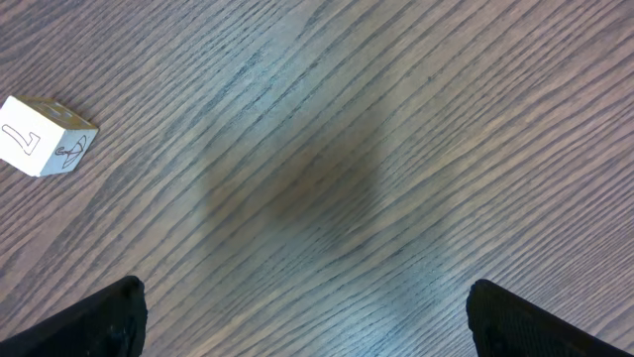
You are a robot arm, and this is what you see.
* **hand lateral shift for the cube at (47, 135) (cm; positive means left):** +13.3
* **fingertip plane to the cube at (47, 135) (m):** 0.080
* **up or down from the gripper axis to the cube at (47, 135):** up
